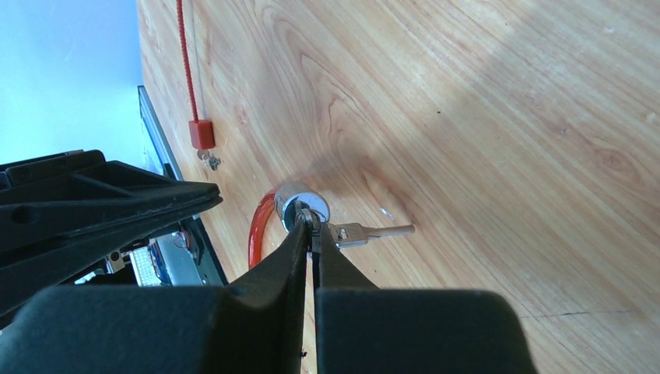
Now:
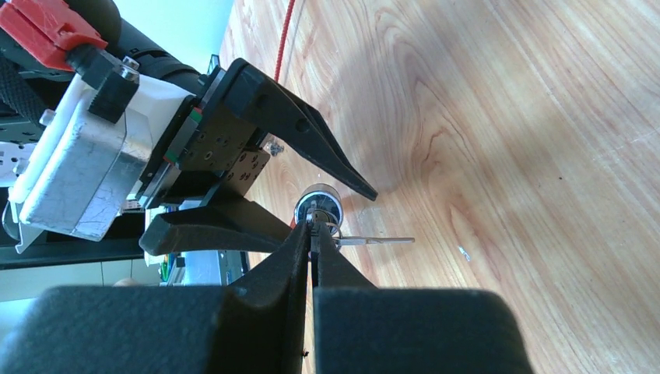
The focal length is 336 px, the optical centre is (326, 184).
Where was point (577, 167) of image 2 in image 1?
[448, 97]
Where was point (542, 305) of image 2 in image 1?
[460, 242]
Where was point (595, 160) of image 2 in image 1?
[460, 85]
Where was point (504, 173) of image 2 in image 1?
[394, 122]
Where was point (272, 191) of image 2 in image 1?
[224, 206]
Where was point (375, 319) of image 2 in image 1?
on the gripper
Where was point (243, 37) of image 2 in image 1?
[156, 59]
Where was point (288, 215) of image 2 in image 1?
[243, 225]
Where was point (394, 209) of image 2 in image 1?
[320, 189]
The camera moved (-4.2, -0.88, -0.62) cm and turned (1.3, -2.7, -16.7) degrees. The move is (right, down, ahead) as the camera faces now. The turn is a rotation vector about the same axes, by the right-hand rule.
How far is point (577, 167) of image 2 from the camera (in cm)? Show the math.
In image 1: (448, 97)
Lens distortion: small
With the camera's turn undone = (448, 97) rotated by (-1.3, 2.7, 16.7) degrees = (485, 145)
Parallax in x = 485 - 577 = -92 px
Pixels from centre = 485 - 326 = 159 px
Depth = (focal length * move right - pixels from centre * move ahead) / parallax = (336 * (-4.2) - 159 * (-0.62)) / (-92) = (-1411.2 - (-98.58)) / (-92) = -1312.62 / (-92) = 14.3 cm
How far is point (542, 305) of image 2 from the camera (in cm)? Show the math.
In image 1: (460, 242)
Lens distortion: small
With the camera's turn undone = (460, 242) rotated by (-1.3, 2.7, 16.7) degrees = (455, 290)
Parallax in x = 455 - 542 = -87 px
Pixels from centre = 455 - 326 = 129 px
Depth = (focal length * move right - pixels from centre * move ahead) / parallax = (336 * (-4.2) - 129 * (-0.62)) / (-87) = (-1411.2 - (-79.98)) / (-87) = -1331.22 / (-87) = 15.3 cm
